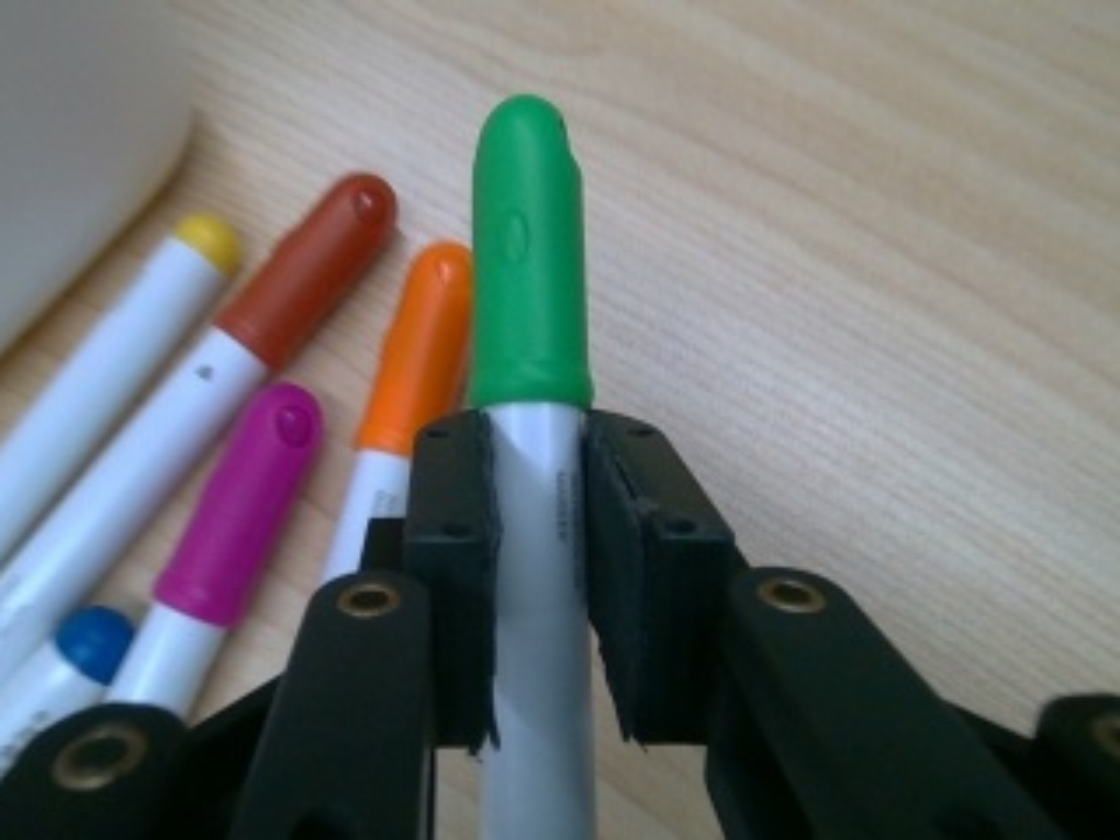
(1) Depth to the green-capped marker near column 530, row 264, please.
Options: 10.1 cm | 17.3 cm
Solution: 10.1 cm
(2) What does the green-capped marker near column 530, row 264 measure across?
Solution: 1.5 cm.
